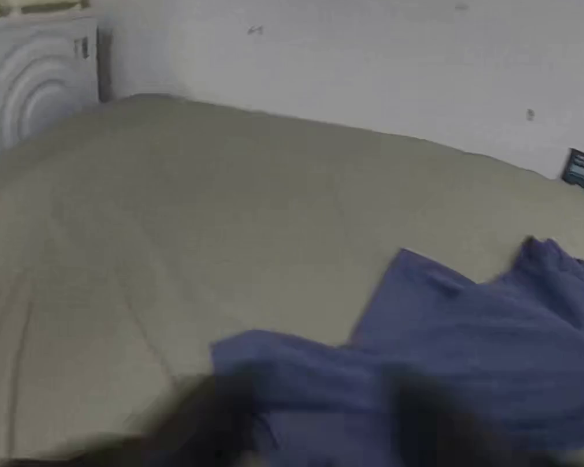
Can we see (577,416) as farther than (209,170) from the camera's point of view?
No

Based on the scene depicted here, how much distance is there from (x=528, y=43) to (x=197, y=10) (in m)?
1.118

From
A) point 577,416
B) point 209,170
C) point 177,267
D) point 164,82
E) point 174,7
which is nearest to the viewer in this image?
point 577,416

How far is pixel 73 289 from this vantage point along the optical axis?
29.8 cm

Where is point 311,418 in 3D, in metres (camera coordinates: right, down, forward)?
(0.011, 0.122, 0.194)

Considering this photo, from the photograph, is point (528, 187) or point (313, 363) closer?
point (313, 363)

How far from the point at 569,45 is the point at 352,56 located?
76.5 cm

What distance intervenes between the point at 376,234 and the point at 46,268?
42.4 cm

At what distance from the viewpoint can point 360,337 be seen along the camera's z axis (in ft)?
0.947

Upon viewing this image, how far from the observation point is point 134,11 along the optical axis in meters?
0.972

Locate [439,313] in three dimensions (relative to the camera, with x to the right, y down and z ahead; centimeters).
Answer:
(15.6, 8.6, 31.9)

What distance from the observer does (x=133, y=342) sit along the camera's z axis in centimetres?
26.1

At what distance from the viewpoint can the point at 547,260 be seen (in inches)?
14.79

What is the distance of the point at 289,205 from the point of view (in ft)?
1.579

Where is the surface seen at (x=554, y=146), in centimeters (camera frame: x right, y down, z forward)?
(93.5, -31.7, 89.1)

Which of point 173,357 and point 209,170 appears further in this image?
point 209,170

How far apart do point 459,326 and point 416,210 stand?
255 millimetres

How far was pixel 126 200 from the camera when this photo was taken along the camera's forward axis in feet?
1.473

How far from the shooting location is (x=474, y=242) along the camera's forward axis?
452 mm

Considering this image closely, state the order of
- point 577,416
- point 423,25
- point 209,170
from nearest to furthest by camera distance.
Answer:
point 577,416
point 209,170
point 423,25

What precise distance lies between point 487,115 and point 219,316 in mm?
1055

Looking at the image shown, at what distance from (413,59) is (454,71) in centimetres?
14.0

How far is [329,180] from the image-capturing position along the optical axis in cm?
57.7
